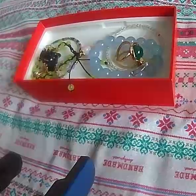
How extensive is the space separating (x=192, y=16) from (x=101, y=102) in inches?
6.31

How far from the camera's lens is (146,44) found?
7.87 inches

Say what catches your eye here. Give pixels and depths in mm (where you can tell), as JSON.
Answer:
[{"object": "green bead string", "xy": [58, 55]}, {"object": "green stone", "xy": [138, 51], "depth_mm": 194}, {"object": "pale blue bead bracelet", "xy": [101, 51]}]

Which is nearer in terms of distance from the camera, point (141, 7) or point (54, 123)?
point (141, 7)

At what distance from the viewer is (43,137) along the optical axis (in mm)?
244

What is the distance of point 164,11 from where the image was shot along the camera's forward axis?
0.20 m

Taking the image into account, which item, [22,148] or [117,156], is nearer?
[117,156]

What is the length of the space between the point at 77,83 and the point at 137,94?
5.9 cm

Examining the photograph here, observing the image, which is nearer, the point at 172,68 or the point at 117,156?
the point at 172,68

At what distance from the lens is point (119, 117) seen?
0.21 meters

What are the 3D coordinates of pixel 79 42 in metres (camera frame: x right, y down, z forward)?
(-0.025, -0.065, 0.241)

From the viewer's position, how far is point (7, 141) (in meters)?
0.27

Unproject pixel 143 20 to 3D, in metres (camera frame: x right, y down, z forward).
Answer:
(0.047, -0.086, 0.213)

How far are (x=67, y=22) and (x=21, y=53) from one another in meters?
0.12

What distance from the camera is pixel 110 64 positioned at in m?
0.21

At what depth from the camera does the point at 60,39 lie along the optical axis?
0.839 feet

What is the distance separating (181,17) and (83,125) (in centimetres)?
18.3

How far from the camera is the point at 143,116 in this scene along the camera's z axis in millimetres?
204
